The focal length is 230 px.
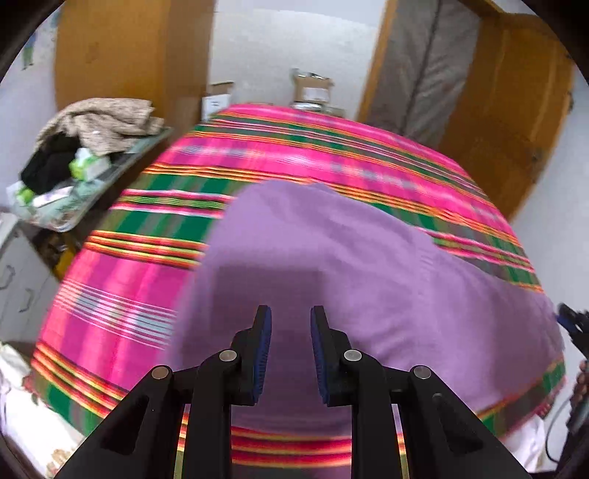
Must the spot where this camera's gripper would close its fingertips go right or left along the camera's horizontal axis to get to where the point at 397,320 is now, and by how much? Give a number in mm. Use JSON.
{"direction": "right", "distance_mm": 80}

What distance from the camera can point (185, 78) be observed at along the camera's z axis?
784 millimetres

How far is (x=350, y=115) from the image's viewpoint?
1.212 meters

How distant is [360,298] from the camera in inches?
6.43

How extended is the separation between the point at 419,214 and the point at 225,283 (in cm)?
29.0

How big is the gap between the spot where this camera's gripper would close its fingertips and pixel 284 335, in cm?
2.4

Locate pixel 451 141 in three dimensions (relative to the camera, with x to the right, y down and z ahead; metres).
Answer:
(1.250, -0.875, 1.305)

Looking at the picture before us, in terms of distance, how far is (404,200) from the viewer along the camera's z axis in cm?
31.7

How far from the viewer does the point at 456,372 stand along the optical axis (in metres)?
0.140

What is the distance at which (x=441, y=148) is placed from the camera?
145.4 cm

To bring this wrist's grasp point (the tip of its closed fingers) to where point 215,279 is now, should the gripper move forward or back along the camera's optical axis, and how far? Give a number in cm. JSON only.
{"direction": "forward", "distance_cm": 2.6}

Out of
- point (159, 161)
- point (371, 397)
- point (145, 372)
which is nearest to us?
point (371, 397)

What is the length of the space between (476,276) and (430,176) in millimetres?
300

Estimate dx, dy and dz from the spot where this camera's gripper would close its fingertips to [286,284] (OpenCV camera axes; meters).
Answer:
(-0.005, -0.011, 0.034)

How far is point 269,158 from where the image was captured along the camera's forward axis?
12.95 inches

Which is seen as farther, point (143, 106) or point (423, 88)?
point (423, 88)

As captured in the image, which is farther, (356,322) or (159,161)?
(159,161)

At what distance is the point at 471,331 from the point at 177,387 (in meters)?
0.249

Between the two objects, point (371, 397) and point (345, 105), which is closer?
point (371, 397)

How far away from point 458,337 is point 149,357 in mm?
265

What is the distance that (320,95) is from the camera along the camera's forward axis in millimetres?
1037

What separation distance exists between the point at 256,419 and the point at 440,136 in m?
2.144

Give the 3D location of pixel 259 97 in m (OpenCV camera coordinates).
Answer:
(-0.210, -0.964, 1.157)

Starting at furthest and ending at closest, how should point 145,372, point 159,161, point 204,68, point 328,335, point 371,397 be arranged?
point 204,68 > point 159,161 > point 145,372 > point 328,335 > point 371,397

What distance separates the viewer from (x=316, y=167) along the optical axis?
332mm

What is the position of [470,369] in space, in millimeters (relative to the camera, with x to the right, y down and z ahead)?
(166, 109, 142)

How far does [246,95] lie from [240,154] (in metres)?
1.184
